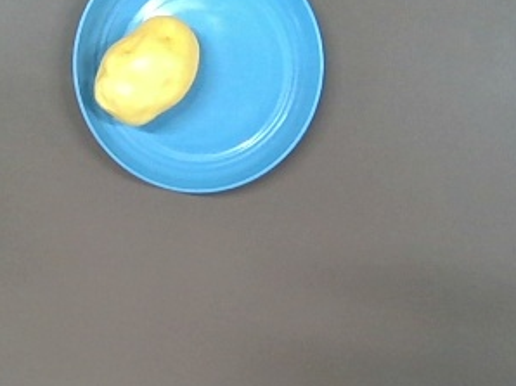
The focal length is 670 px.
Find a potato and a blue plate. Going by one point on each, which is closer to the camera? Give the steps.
Potato: pixel (148, 70), depth ~ 50.2 cm
Blue plate: pixel (243, 118), depth ~ 55.3 cm
Compare the depths: 50.2 < 55.3
Closer to the camera: potato
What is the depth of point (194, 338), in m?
0.607
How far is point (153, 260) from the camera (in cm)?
59.1
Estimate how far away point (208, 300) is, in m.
0.598
